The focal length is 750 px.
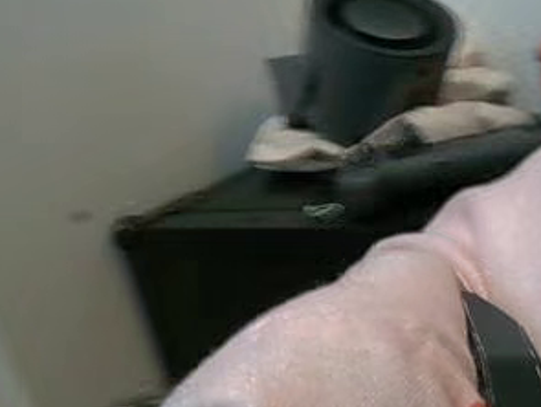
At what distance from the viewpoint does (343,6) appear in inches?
25.94

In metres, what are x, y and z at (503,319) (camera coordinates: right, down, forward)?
(0.030, 0.015, 0.092)

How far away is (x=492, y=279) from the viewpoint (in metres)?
0.110

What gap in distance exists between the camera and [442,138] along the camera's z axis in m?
0.563

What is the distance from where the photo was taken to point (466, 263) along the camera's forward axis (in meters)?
0.118

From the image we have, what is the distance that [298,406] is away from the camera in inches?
2.51

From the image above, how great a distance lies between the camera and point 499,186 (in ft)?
0.421

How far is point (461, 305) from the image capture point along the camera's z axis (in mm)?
100

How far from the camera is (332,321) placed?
0.073 metres

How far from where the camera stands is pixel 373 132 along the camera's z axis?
61.6 cm
